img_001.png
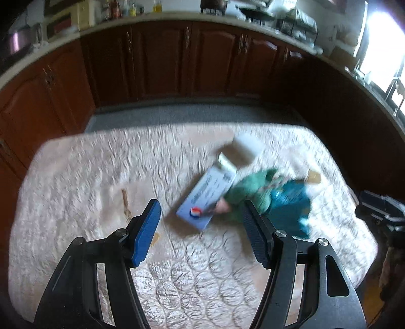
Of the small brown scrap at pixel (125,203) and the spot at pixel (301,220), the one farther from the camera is the small brown scrap at pixel (125,203).
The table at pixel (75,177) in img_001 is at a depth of 22.6 centimetres.
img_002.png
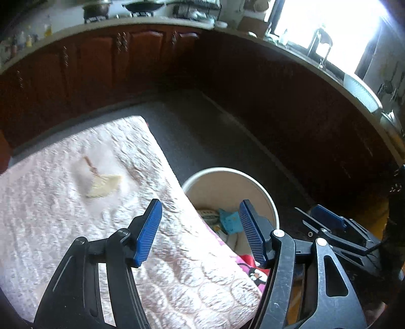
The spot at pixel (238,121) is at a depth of 132.0 centimetres.
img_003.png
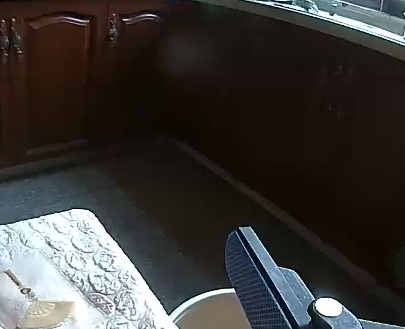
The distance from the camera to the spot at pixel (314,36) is 118.6 centimetres.
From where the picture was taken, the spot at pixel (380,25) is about 148.6 centimetres away.
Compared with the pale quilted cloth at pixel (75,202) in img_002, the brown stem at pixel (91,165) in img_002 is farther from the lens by 4.7 centimetres.
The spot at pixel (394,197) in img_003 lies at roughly 110.9 centimetres from the camera.
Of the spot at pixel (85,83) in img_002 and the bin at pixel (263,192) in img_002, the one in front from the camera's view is the bin at pixel (263,192) in img_002.
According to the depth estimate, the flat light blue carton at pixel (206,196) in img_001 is 22.4 centimetres from the camera.
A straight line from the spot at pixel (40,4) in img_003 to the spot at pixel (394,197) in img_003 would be 138.7 centimetres long.
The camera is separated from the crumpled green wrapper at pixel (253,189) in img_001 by 20.2 centimetres.
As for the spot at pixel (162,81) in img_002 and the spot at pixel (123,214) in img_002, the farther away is the spot at pixel (162,81) in img_002.
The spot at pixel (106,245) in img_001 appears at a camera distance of 6.0 centimetres.
